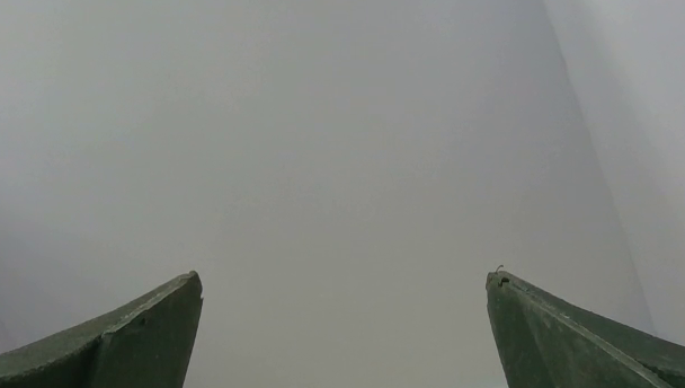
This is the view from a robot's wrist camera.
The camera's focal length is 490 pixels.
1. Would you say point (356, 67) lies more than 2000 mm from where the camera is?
nope
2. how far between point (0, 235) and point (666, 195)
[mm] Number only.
1141
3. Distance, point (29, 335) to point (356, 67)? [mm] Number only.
880
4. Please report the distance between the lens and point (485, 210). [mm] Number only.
836
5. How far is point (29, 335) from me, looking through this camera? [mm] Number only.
1038
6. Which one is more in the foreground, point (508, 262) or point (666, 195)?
point (666, 195)
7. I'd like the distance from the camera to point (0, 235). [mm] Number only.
974
